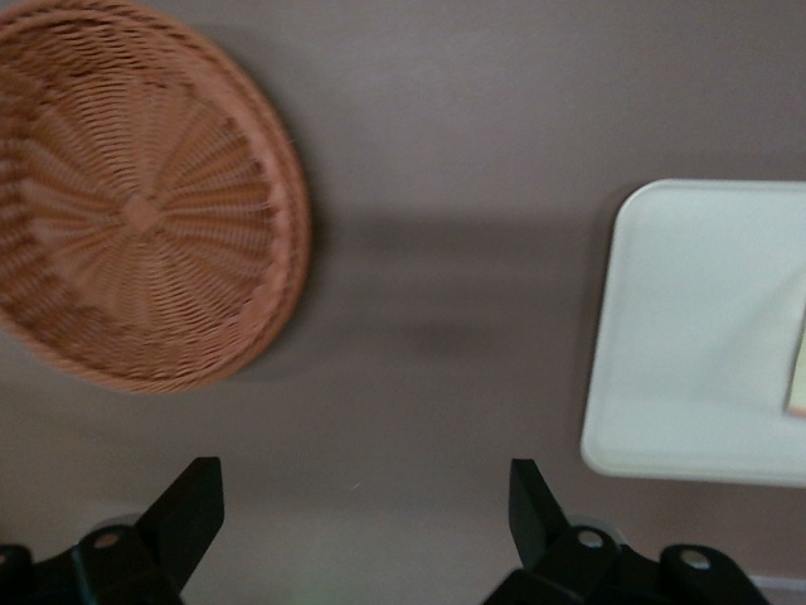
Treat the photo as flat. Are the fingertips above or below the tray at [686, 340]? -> below
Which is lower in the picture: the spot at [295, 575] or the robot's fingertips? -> the spot at [295, 575]
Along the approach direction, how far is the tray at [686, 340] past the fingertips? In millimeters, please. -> 250 millimeters
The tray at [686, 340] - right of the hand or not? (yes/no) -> yes
